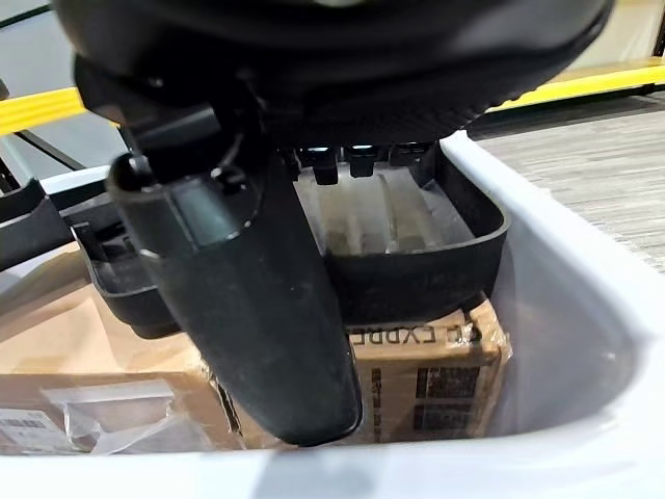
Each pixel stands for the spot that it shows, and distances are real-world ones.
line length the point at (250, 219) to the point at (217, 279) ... 0.014 m
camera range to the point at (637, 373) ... 0.075 m
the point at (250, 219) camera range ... 0.062 m
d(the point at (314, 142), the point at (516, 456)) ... 0.079 m
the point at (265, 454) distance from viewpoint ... 0.076 m
